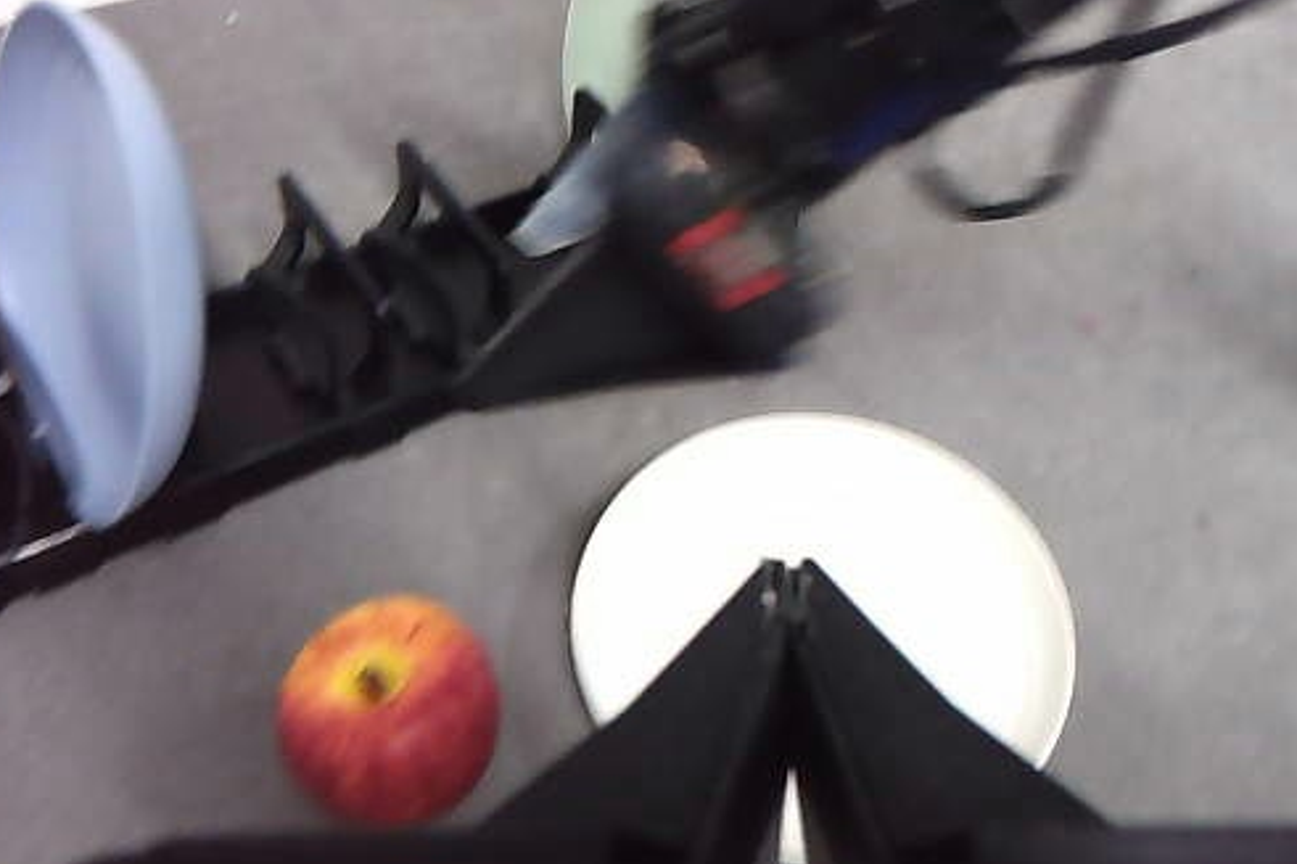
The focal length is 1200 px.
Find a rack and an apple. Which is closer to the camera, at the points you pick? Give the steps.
Rack: at (320, 355), depth ≈ 54.5 cm
Apple: at (394, 709), depth ≈ 39.3 cm
Compare the depths: 39.3 < 54.5
Answer: apple
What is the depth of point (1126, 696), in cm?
50.4
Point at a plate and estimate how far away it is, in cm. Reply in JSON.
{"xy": [941, 569], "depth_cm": 52.9}
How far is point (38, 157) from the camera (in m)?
0.51
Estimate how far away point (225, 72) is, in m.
0.72
